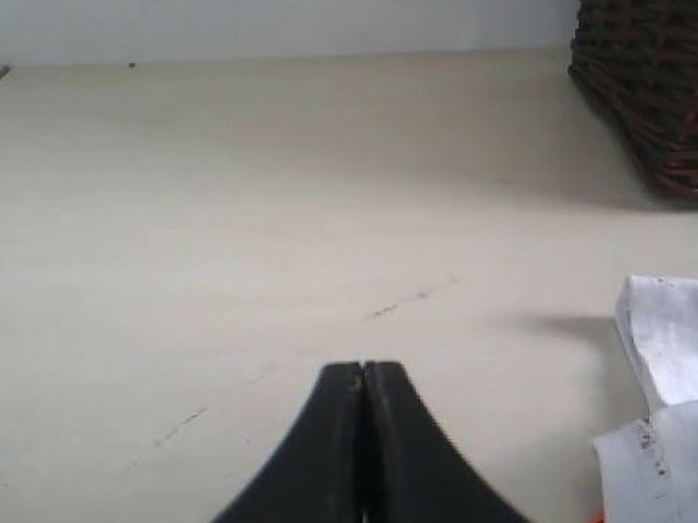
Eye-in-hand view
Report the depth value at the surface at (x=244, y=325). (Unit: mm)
roughly 366 mm
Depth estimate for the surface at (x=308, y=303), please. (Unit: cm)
roughly 37.8 cm
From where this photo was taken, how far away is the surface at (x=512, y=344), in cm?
roughly 34.1 cm
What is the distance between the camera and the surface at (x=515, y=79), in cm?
roughly 60.6 cm
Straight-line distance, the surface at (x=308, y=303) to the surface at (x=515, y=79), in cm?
roughly 33.5 cm
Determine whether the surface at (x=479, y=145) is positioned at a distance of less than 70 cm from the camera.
yep
